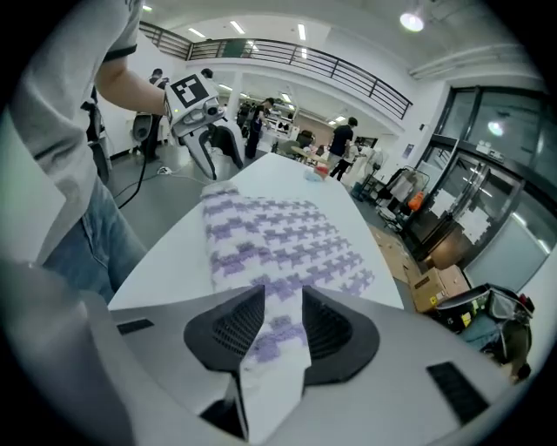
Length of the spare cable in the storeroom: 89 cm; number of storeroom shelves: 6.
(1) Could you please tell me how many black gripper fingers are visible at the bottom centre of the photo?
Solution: There are two black gripper fingers.
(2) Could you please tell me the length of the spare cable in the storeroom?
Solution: The spare cable in the storeroom is 89 cm long.
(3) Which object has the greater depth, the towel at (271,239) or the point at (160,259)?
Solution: The towel at (271,239).
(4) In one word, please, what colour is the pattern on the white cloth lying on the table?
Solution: Purple
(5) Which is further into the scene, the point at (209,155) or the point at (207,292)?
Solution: The point at (209,155).
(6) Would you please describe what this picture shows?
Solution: A wide-angle view from a gripper shows a purple and white patterned cloth on a white table, with a person holding a marker-tagged device on the left and other people in a large indoor space behind.
